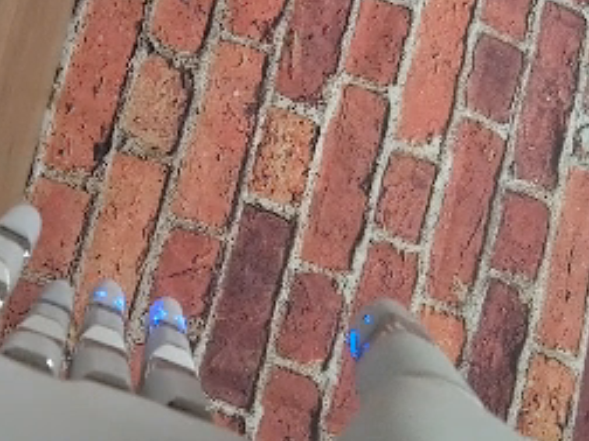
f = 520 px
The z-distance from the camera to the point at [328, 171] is 568 millimeters.
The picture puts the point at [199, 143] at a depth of 523 millimeters.
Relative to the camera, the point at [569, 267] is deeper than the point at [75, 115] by 174 millimeters.
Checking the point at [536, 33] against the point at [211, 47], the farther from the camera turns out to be the point at [536, 33].
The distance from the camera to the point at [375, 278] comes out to 572 millimeters.
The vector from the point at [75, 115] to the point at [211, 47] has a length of 154 millimeters.
